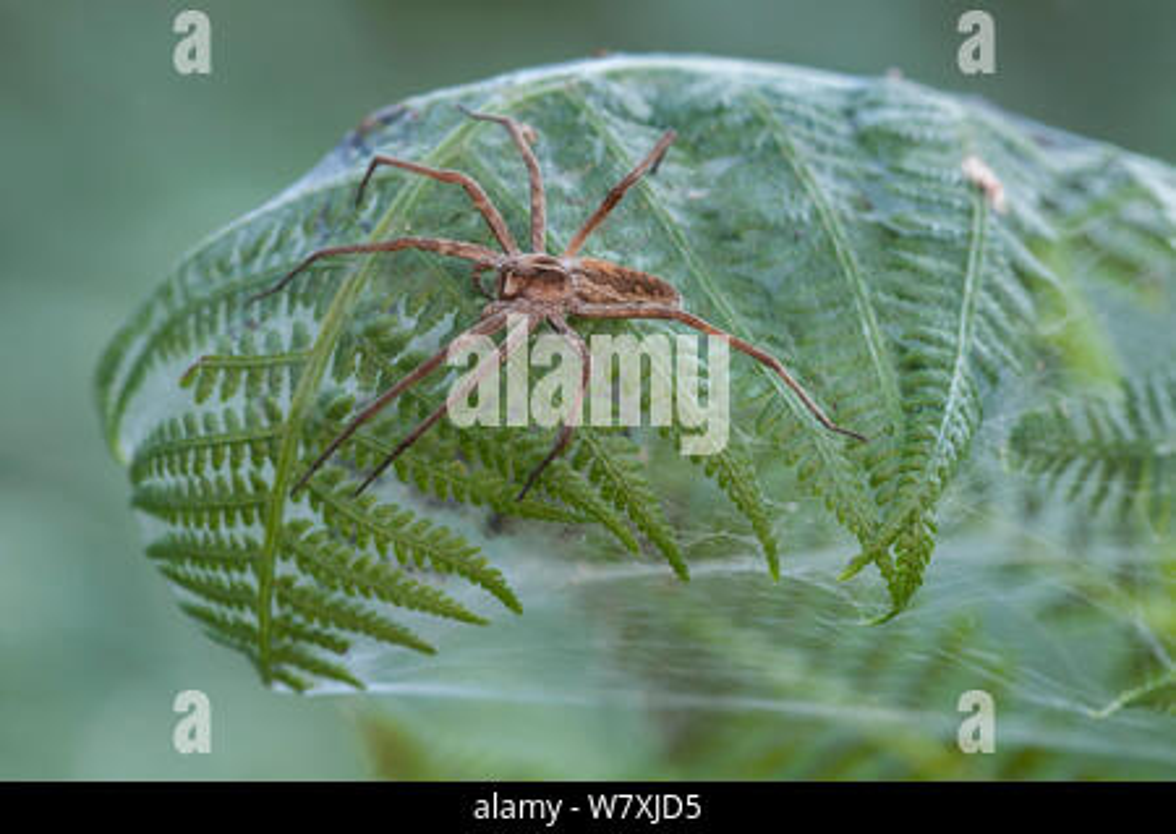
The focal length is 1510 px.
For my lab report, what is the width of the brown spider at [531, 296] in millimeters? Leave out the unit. 34
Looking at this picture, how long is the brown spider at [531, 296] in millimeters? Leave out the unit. 59
